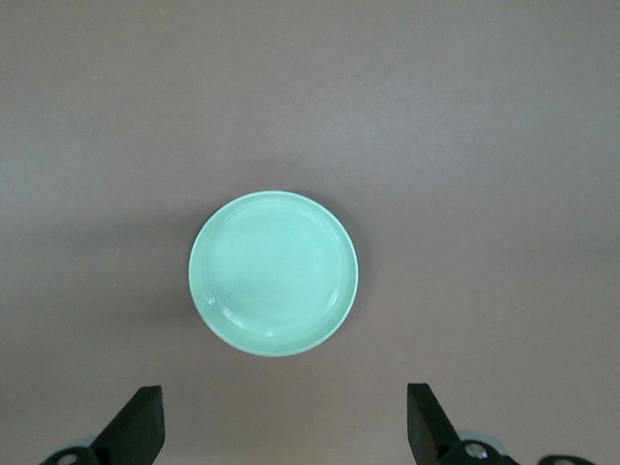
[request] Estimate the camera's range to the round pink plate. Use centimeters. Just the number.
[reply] not in frame
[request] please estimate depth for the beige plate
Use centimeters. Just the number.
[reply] not in view
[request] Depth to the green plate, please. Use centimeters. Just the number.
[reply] 50.6
